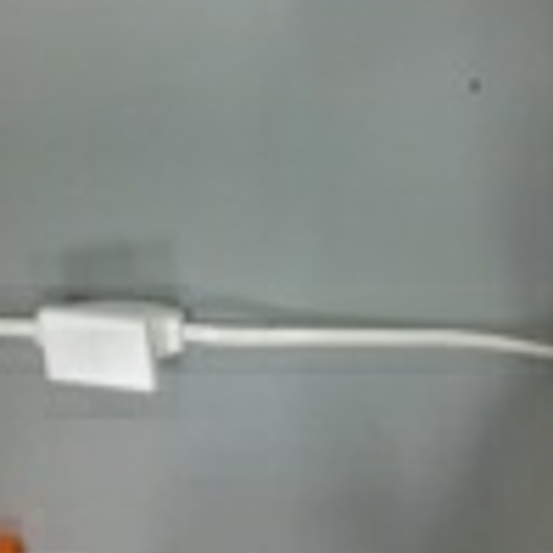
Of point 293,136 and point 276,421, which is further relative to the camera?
point 276,421

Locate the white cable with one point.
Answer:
[377,337]

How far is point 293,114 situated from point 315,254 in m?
0.055

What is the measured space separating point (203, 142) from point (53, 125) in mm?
55

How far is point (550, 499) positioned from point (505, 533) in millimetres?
26

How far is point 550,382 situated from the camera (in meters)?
0.350

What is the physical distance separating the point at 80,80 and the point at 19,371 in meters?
0.126

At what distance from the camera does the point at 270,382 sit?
14.05 inches

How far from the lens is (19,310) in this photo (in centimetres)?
34.7

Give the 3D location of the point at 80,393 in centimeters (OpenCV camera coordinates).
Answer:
(-8.3, 5.0, 36.4)

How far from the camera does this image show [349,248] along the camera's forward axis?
331mm

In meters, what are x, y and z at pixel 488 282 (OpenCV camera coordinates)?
(0.085, 0.002, 0.334)

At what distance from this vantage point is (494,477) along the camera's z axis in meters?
0.369

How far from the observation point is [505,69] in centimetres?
30.4

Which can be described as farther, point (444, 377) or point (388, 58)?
point (444, 377)

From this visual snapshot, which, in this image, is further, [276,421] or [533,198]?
[276,421]

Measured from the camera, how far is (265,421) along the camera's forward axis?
0.364 meters

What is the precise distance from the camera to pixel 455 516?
0.377 meters
